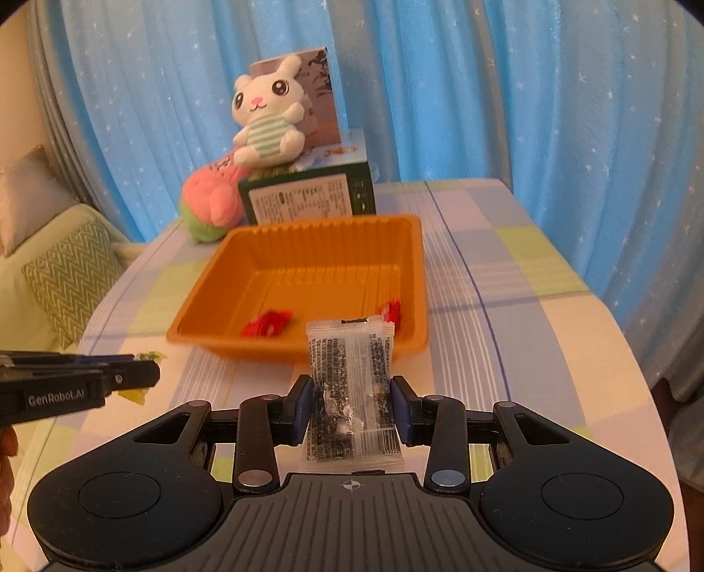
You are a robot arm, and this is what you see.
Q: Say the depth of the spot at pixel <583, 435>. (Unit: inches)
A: Close to 9.0 in.
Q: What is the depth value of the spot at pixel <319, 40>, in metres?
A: The spot at pixel <319, 40> sits about 0.587 m away.
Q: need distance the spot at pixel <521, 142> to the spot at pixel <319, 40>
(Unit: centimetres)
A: Close to 52.2 cm.
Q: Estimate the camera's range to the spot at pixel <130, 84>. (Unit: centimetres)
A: It's 74.5 cm away.
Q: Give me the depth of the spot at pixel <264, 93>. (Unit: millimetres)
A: About 412 mm from the camera.
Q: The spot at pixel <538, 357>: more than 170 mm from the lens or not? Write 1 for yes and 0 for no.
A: 1
